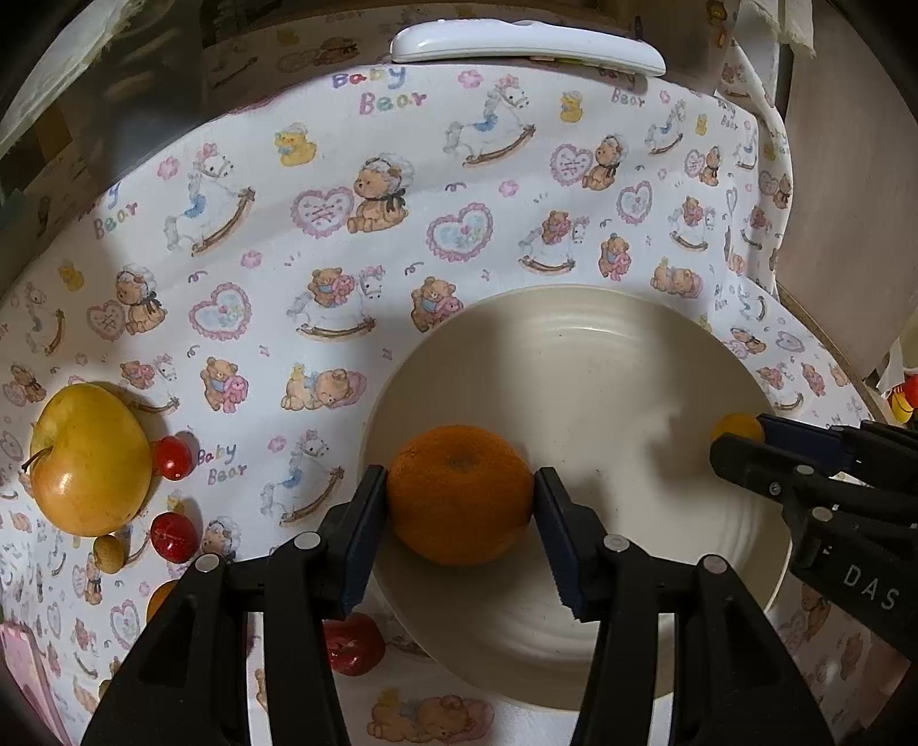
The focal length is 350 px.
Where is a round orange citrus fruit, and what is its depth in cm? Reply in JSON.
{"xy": [457, 488], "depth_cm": 10.2}
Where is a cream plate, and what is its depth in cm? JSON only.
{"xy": [603, 387], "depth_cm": 16.5}
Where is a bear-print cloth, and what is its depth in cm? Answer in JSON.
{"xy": [310, 327], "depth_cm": 17.7}
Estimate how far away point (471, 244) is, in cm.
17.9
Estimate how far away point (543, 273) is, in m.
0.21
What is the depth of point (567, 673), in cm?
8.8
